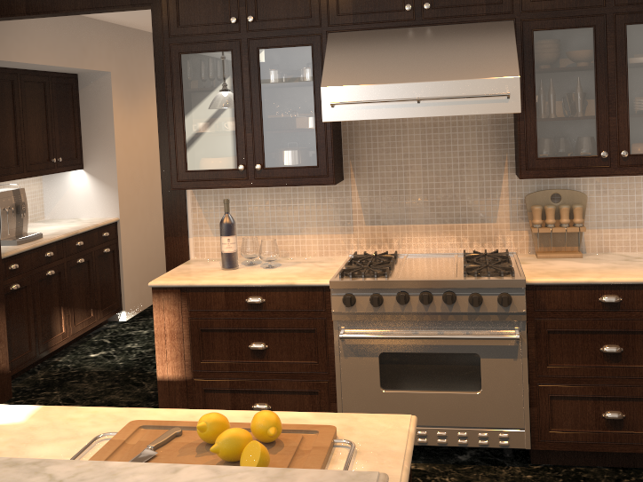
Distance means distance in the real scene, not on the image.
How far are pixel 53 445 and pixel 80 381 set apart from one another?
3.51 metres

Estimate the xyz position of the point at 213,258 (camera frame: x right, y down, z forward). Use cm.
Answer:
(-62, 10, 456)

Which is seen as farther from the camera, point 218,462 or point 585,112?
point 585,112

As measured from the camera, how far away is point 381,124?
14.0 feet

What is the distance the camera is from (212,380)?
13.3ft

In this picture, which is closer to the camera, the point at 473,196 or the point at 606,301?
the point at 606,301

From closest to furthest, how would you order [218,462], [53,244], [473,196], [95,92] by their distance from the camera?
[218,462]
[473,196]
[53,244]
[95,92]

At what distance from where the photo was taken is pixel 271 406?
13.2ft

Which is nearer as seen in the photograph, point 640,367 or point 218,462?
point 218,462

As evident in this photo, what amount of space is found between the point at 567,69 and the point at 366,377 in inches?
70.5

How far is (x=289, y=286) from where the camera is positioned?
390 centimetres

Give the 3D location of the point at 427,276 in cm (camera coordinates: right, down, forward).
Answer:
(51, 17, 380)

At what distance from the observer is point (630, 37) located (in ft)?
12.2

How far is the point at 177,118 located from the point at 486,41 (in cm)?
167

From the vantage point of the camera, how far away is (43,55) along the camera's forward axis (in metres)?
5.52

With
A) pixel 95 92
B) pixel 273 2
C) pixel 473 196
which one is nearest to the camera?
pixel 273 2

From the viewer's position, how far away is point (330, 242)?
14.6ft

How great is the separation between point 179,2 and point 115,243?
124 inches

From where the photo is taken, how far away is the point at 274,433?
189 centimetres

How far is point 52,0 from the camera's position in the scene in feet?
14.7

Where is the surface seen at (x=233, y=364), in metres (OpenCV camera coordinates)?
(-0.44, 0.61, 4.01)

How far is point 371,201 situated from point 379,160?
24cm

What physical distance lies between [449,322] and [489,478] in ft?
2.37
